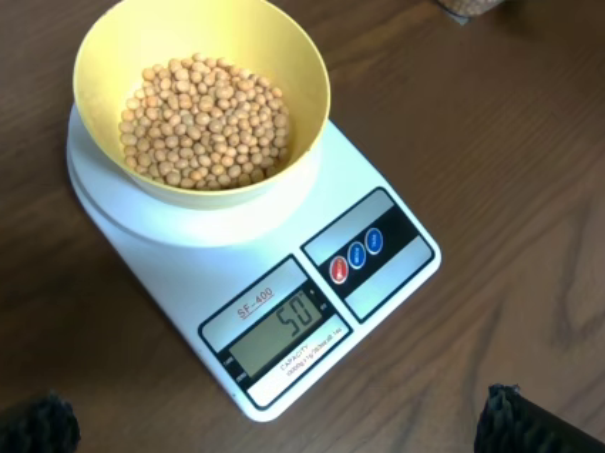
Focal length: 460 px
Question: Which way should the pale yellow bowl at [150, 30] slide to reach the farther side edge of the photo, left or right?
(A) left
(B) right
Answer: B

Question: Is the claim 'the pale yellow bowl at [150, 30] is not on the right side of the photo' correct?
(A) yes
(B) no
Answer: A

